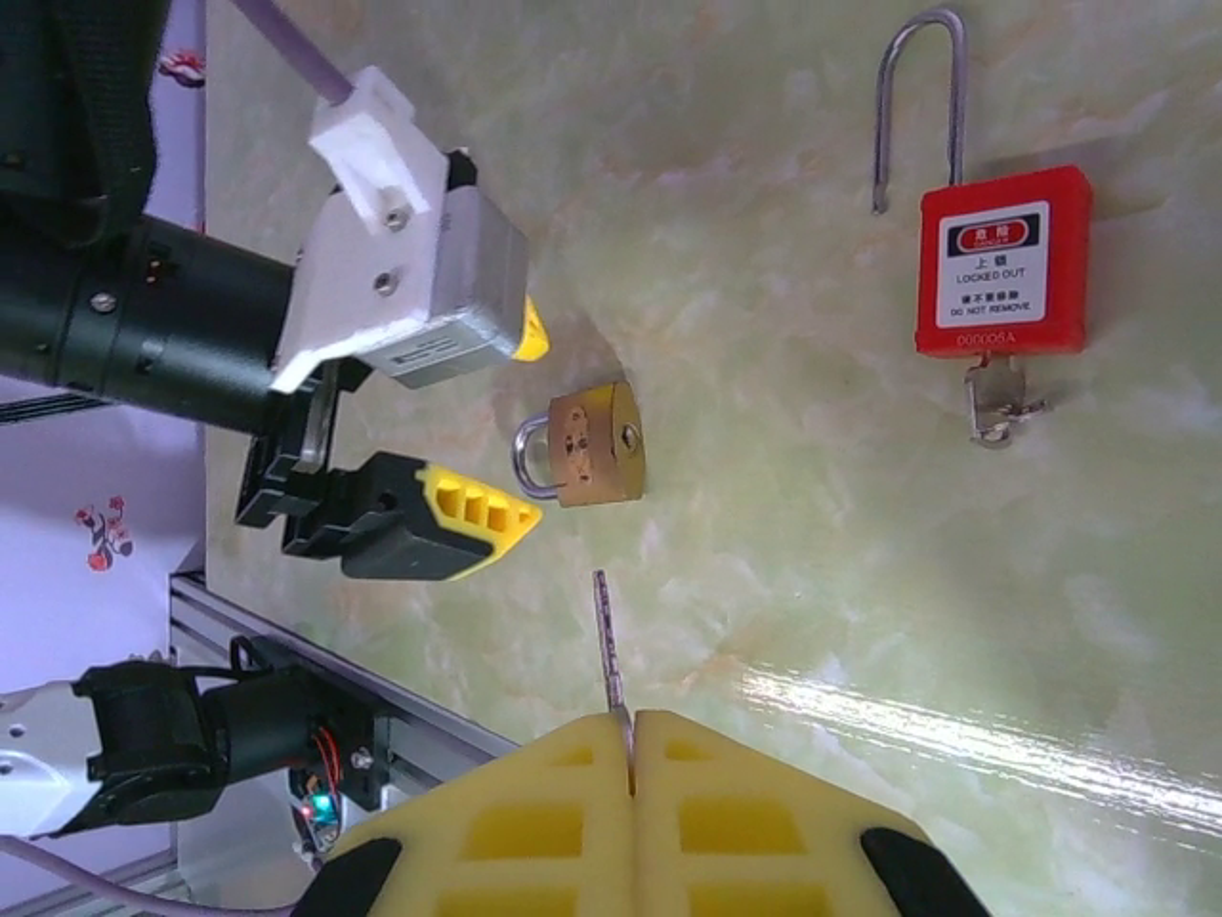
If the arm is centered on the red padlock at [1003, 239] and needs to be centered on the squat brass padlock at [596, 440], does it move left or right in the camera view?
left
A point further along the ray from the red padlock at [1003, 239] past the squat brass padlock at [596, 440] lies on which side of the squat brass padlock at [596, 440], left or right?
left
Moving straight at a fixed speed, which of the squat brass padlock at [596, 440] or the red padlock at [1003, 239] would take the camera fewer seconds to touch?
the red padlock
